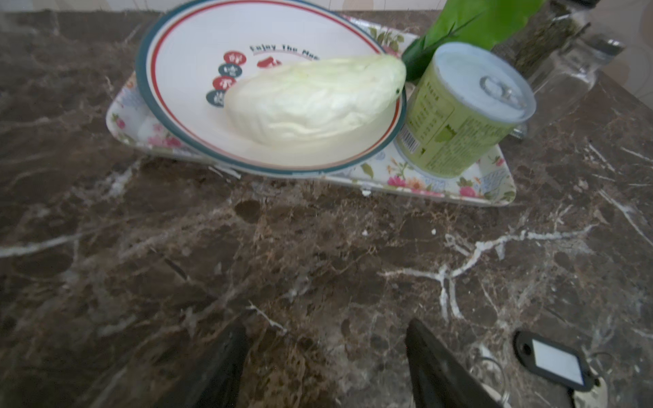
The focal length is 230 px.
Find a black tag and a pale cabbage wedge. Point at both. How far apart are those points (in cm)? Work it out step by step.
Black tag: at (553, 364), depth: about 14.0 cm
Pale cabbage wedge: at (310, 102), depth: about 13.7 cm
Gap across the image: about 21.1 cm
Depth gap = 14.0 - 13.7 = 0.3 cm
Total distance = sqrt(gap across the image^2 + depth gap^2) = sqrt(21.1^2 + 0.3^2) = 21.1 cm
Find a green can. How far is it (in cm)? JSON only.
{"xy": [466, 116], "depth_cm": 14.4}
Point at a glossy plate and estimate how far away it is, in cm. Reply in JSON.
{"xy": [184, 116], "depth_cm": 14.5}
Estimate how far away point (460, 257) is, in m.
0.17
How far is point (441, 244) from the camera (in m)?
0.17
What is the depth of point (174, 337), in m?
0.11
